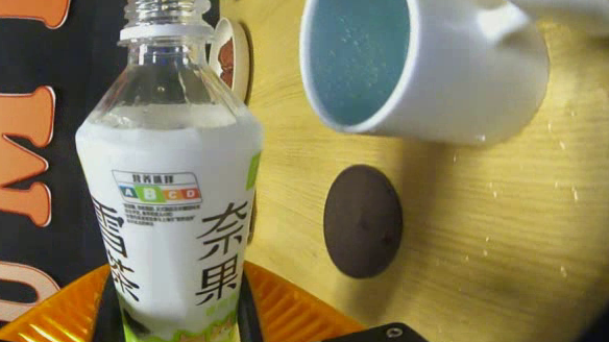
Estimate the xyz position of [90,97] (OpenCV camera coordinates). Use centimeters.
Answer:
(-42.4, -16.5, 57.2)

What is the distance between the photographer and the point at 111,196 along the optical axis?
0.080 meters

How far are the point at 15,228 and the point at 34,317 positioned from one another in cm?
69.8

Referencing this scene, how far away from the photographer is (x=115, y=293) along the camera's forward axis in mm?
110

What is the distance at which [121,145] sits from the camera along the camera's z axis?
0.238ft

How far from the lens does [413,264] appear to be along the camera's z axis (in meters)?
0.185

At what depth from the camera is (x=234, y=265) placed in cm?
11.0

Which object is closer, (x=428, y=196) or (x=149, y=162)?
(x=149, y=162)

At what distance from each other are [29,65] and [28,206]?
359 millimetres

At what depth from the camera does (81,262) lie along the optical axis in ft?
2.004

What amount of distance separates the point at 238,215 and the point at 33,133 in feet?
2.219

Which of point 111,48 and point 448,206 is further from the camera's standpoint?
point 111,48

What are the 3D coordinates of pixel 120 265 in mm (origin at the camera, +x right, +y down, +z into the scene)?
(-55, 37, 95)

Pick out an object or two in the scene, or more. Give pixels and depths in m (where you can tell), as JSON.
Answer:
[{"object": "wooden table", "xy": [492, 273]}, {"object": "white cup", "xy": [419, 50]}, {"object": "dark round coaster", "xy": [363, 221]}, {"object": "bottle", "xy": [172, 201], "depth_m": 0.082}]

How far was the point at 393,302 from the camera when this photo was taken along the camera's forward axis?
0.193 metres

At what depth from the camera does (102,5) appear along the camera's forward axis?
0.556m

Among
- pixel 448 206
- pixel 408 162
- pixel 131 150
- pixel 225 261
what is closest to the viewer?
pixel 131 150

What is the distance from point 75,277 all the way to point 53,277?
0.054 metres
